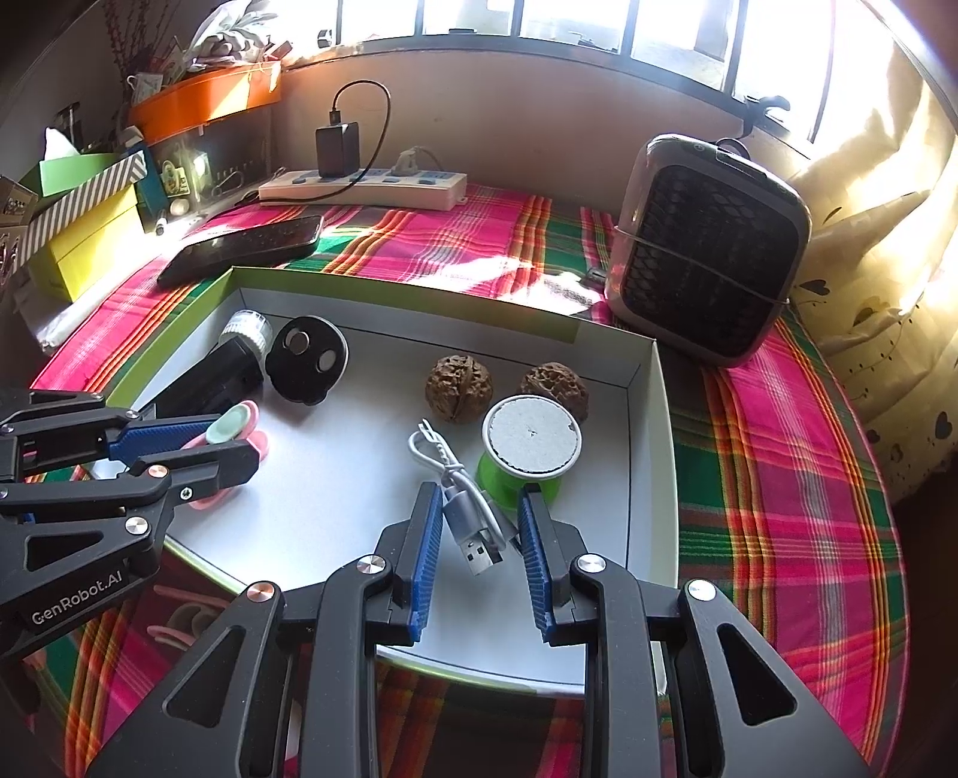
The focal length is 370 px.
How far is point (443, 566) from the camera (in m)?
0.121
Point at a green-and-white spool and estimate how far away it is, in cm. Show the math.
Location: (530, 435)
Edges: (485, 447), (577, 458)
Size in the image = sqrt((577 - 485)^2 + (458 - 447)^2) = 93 px
True size ≈ 3.1 cm
Depth = focal length * true size / size in the image = 370 * 3.1 / 93 = 12.3 cm
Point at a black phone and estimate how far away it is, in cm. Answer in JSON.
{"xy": [284, 241], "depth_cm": 25.5}
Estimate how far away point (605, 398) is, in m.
0.179
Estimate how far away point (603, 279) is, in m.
0.260
